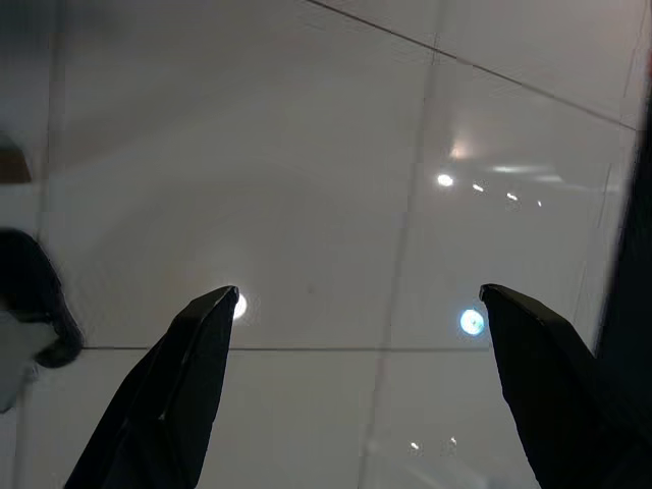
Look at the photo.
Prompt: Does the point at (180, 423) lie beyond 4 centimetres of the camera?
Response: Yes

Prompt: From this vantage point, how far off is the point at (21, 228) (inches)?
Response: 20.8 inches.

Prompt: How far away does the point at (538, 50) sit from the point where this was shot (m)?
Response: About 0.820 metres from the camera.

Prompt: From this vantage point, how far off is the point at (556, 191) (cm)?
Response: I'd estimate 90.4 centimetres.

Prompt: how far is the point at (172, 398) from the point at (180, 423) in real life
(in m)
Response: It comes to 0.006 metres.

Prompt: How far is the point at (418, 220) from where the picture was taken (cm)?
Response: It's roughly 76.6 centimetres from the lens.

